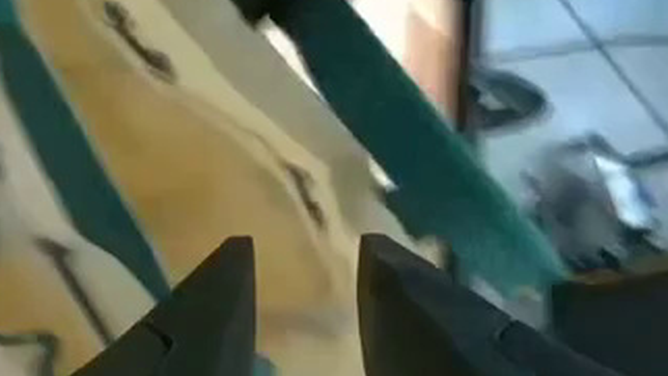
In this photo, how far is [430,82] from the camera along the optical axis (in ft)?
1.753

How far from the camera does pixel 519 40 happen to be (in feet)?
9.423

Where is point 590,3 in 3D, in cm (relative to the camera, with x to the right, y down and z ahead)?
(130.1, -95.3, 358.5)

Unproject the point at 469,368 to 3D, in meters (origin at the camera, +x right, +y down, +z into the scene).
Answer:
(0.013, 0.017, 0.069)

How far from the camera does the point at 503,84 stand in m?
0.572

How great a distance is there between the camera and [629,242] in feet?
9.315

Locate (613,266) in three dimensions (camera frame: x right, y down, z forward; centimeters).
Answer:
(93.9, 26.4, 244.9)

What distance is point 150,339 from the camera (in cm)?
6.8

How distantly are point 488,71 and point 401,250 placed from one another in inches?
19.20

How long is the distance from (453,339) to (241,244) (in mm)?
39

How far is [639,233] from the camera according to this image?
2901mm

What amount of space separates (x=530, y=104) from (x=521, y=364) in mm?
559

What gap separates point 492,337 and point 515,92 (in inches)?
21.15

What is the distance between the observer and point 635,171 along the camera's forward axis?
10.046 feet

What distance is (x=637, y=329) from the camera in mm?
2319

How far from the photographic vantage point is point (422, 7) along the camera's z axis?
0.548 m
